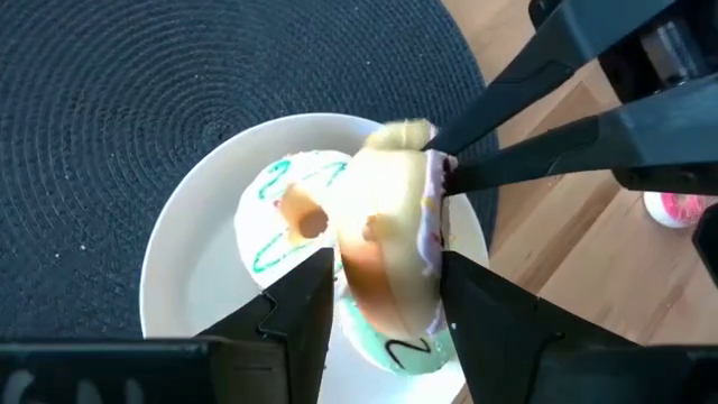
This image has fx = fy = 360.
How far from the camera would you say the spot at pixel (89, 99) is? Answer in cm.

The spot at pixel (89, 99) sits about 20.5 centimetres away.

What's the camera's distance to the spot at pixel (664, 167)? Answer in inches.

I'd say 4.5 inches.

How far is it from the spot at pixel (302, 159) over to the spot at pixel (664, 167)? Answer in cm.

That's roughly 14.8 centimetres.

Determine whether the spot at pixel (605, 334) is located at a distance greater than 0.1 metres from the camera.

no

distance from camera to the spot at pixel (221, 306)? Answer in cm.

The camera is 20.7 centimetres from the spot at pixel (221, 306).

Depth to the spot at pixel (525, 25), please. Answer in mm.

Depth: 300 millimetres.

